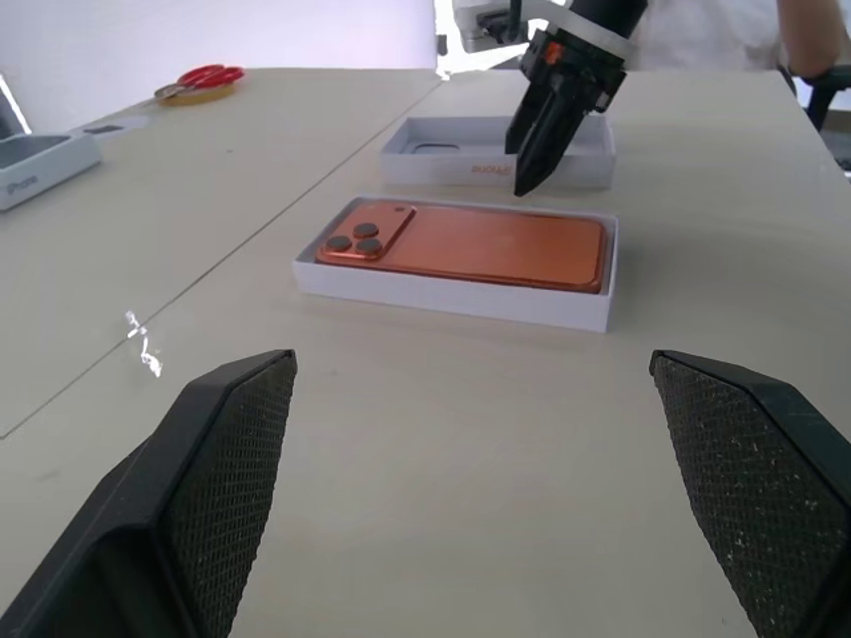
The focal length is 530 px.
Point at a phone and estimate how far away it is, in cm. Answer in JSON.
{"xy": [454, 242], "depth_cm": 30.3}
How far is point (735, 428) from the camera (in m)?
0.076
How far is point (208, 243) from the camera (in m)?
0.367
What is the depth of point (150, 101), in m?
0.738
